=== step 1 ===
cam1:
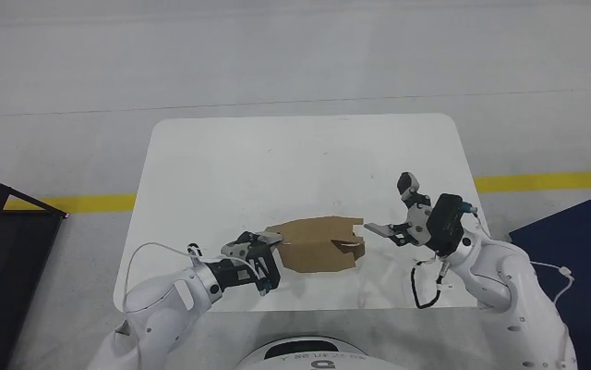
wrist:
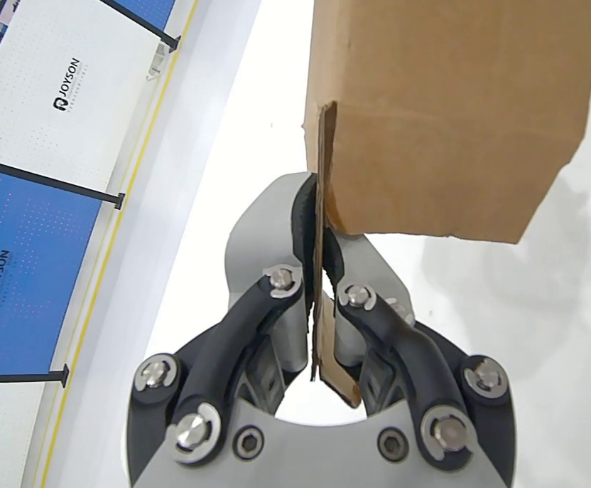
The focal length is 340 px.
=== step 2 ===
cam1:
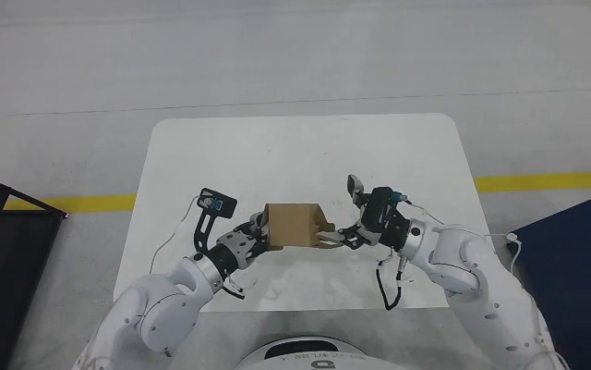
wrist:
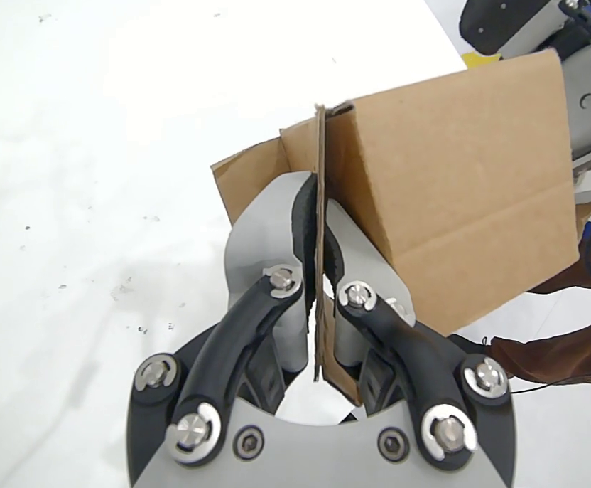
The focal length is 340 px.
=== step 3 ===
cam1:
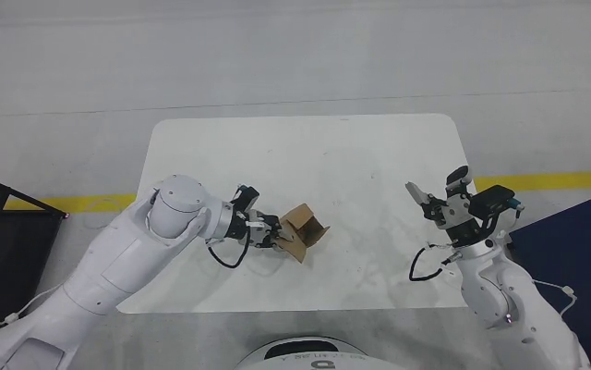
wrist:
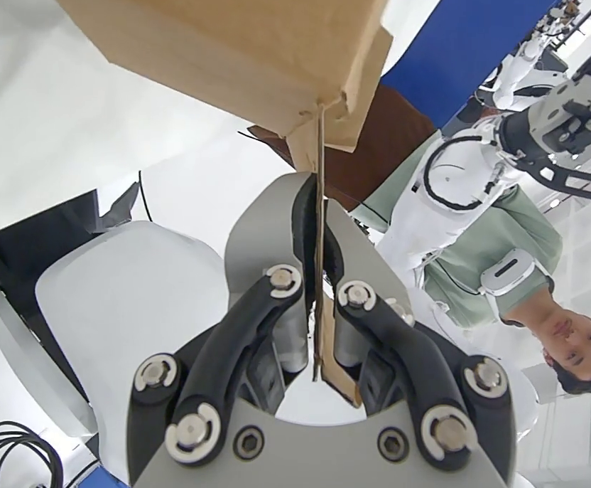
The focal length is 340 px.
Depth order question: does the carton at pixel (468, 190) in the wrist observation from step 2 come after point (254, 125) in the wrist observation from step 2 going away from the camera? no
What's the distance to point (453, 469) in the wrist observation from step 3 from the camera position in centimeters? I'd say 5.6 centimetres.
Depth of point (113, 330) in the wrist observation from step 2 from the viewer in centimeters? About 27.2 centimetres.
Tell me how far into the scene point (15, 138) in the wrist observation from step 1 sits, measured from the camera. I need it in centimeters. It's about 219.0 centimetres away.
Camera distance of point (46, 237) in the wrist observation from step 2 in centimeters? Close to 26.6 centimetres.
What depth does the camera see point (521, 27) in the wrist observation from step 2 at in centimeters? Approximately 17.4 centimetres.
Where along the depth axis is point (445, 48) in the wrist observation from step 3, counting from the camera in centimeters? 89.6 centimetres.
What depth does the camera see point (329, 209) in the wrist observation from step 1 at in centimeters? It's roughly 10.9 centimetres from the lens.
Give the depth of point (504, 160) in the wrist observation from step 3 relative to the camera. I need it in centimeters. 34.3 centimetres, roughly.
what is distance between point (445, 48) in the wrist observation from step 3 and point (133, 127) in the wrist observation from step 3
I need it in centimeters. Estimated: 99.0 centimetres.
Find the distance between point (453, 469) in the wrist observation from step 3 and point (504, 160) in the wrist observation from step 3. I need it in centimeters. Roughly 37.2 centimetres in a straight line.
